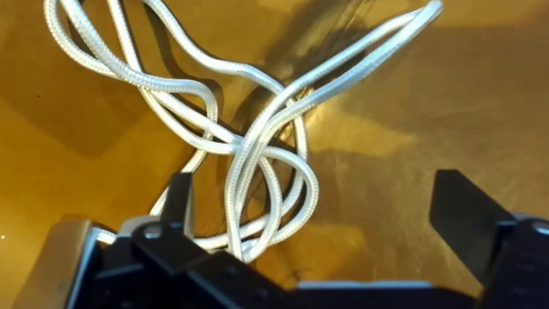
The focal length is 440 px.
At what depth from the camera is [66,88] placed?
0.794ft

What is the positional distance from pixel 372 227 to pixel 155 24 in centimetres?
17.1

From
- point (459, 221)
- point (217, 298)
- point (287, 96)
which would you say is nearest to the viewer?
point (217, 298)

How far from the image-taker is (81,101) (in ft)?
0.802

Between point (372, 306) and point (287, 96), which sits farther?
point (287, 96)

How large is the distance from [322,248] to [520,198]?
0.114m

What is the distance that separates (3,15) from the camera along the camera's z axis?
0.229 meters

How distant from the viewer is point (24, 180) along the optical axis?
0.842ft

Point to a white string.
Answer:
(249, 149)

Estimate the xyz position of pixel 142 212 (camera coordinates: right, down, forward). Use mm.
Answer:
(-81, 35, 263)

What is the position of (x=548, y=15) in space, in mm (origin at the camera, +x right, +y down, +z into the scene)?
(139, -71, 236)

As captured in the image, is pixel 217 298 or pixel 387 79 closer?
pixel 217 298

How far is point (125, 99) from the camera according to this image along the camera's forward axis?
0.803 feet

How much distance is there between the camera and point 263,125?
9.55 inches

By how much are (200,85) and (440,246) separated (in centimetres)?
16.9

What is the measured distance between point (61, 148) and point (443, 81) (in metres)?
0.220

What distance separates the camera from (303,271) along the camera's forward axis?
0.903 ft

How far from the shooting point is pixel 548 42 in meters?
0.240
